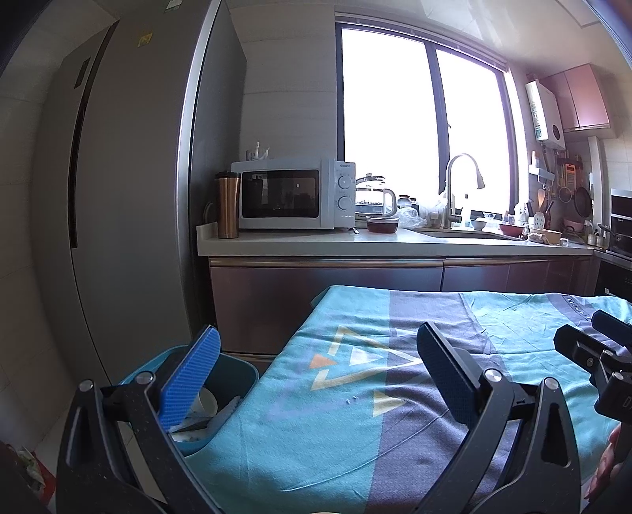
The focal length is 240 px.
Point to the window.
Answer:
[418,131]

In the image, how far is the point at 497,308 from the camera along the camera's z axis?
15.34 inches

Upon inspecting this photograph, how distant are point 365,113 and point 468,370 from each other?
4.864 feet

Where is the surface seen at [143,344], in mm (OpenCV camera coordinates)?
(-559, 286, 596)

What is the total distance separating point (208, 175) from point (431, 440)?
2.813 ft

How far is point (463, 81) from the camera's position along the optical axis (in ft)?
3.891

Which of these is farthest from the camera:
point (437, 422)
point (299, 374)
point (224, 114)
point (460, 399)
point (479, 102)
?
point (479, 102)

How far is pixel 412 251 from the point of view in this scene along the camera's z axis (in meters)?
0.687

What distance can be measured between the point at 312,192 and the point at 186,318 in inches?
22.25

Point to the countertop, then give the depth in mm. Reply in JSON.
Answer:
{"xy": [395, 241], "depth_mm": 698}

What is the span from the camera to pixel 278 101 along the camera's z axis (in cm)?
107.5

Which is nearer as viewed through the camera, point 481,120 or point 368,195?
point 368,195

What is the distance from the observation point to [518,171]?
1.324 m

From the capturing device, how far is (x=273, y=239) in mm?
707

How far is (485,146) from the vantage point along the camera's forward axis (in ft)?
4.297

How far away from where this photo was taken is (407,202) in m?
1.219

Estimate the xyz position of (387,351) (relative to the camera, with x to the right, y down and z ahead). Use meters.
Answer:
(0.092, 0.126, 0.294)

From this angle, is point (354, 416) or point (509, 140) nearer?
point (354, 416)

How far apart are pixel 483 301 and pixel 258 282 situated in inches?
22.81
